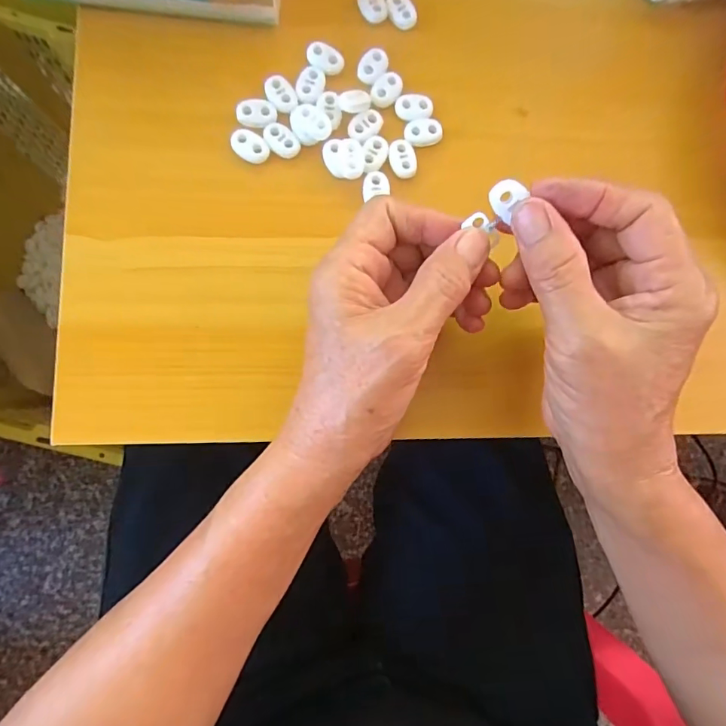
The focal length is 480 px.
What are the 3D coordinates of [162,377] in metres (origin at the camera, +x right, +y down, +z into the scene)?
(-0.109, 0.008, 0.258)

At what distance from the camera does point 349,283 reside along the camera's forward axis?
0.671ft

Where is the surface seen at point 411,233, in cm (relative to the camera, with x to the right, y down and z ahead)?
(2.2, -5.9, 21.7)

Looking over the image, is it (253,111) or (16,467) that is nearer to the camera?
(253,111)

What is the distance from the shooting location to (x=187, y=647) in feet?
0.690

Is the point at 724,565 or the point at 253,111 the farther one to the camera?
the point at 253,111

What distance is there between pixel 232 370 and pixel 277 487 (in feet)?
0.289

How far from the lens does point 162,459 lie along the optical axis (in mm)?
383

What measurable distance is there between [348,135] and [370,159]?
1.9 centimetres

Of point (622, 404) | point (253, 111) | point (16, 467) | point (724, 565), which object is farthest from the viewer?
point (16, 467)

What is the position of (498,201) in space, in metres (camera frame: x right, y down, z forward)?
(0.059, -0.071, 0.208)

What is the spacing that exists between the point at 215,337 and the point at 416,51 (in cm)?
21.5

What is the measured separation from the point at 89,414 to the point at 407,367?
17.0 cm

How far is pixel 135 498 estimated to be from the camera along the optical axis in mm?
366

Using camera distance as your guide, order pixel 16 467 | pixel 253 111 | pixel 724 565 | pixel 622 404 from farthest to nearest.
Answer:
pixel 16 467 > pixel 253 111 > pixel 724 565 > pixel 622 404

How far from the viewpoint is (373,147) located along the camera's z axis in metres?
0.275

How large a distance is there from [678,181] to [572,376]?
0.601 feet

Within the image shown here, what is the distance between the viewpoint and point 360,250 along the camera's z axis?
0.208m

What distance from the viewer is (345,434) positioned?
20.1 cm

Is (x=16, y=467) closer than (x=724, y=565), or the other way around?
(x=724, y=565)

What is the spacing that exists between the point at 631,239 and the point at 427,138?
13.8cm

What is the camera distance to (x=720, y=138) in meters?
0.282

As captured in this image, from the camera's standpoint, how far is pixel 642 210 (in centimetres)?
19.0
